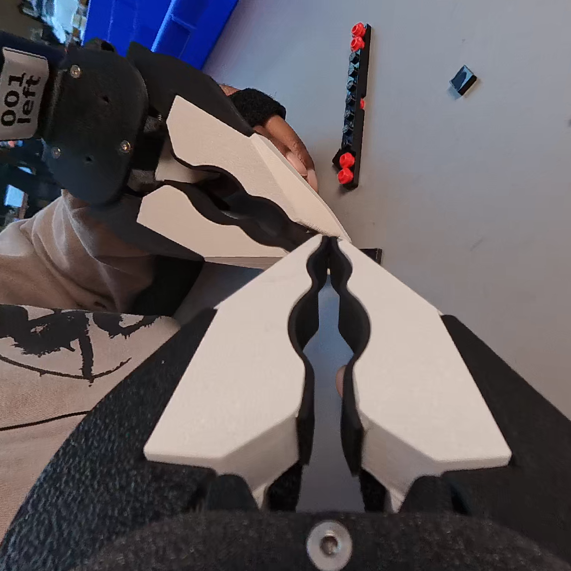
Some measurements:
**Question:** Tell me if the spot at pixel (147, 333) is nearer to the camera than 0.2m. Return a boolean.
**Answer:** False

**Question:** For this photo, is the spot at pixel (152, 366) or the spot at pixel (429, 438) closer to the camera?
**Answer:** spot at pixel (429, 438)

**Question:** Work out how far the spot at pixel (182, 435) is from the camera's viewpoint. Give it in m. Number only.
**Answer:** 0.070

**Question:** Kindly provide the distance between the spot at pixel (298, 318) and the spot at pixel (152, 366). Give it in m. Number only.
**Answer:** 0.034

**Question:** Which is the more distant of the spot at pixel (540, 105) and the spot at pixel (283, 475)?
**Answer:** spot at pixel (283, 475)

**Question:** Are the camera and the spot at pixel (298, 318) more than 0.22m apart? Return a boolean.
**Answer:** False

**Question:** Not the pixel distance, the real one: how far is the spot at pixel (182, 435) from the spot at pixel (429, 438) in m? Number only.
**Answer:** 0.043

